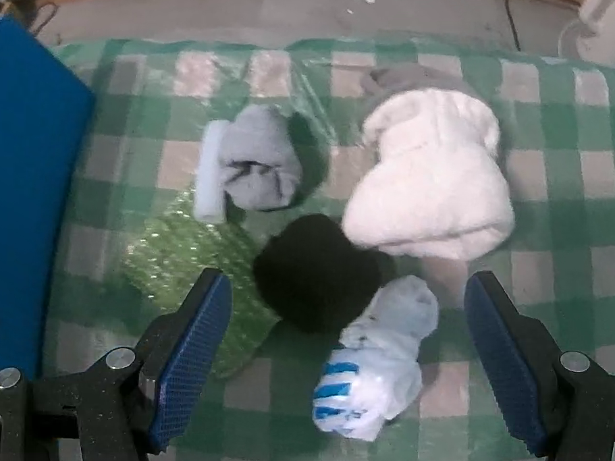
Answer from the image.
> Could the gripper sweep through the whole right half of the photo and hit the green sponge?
no
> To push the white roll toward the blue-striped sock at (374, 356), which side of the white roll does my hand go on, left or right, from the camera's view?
left
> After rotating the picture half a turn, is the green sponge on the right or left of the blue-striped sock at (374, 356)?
right
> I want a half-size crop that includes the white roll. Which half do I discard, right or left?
right
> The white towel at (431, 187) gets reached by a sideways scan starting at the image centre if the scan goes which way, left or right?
right
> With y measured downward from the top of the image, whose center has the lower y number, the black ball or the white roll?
the white roll
